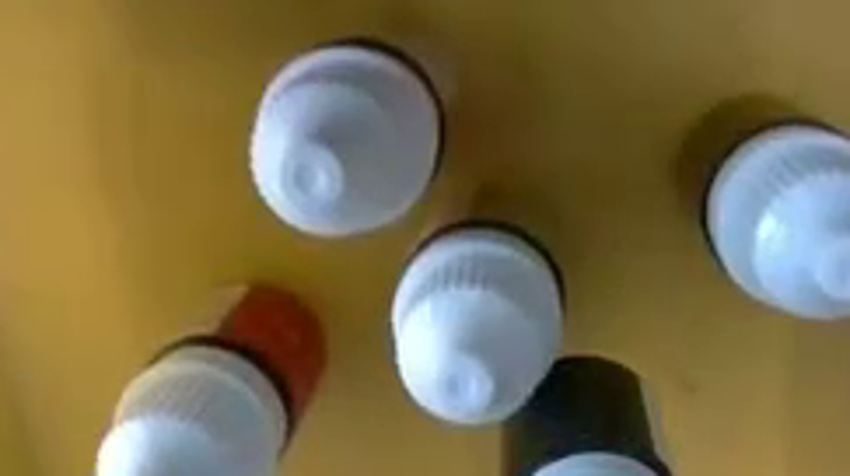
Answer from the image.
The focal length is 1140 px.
the white-capped bottle seen at [348, 141] aperture needed: 1.8 centimeters
the white-capped bottle seen at [348, 141] distance from lens: 9.9 centimeters
